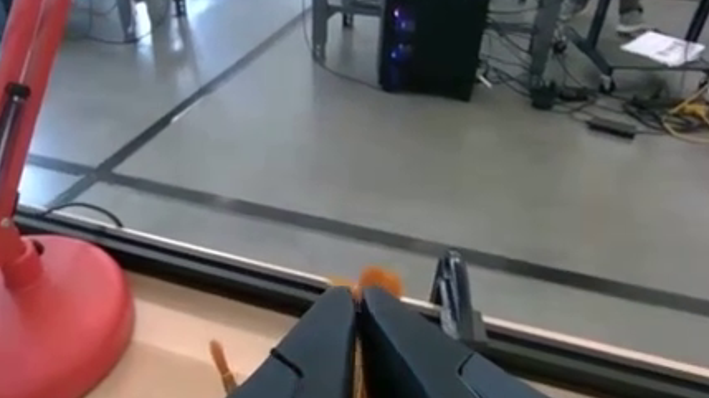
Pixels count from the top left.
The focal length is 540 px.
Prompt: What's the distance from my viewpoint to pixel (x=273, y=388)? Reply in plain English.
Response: In camera coordinates, pixel (x=273, y=388) has a depth of 6 cm.

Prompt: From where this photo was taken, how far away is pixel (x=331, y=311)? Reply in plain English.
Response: Measured from the camera, pixel (x=331, y=311) is 9 cm away.

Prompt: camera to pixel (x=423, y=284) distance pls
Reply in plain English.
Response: Looking through the camera, pixel (x=423, y=284) is about 159 cm away.

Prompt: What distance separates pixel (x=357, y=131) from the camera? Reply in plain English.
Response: In this image, the depth of pixel (x=357, y=131) is roughly 234 cm.

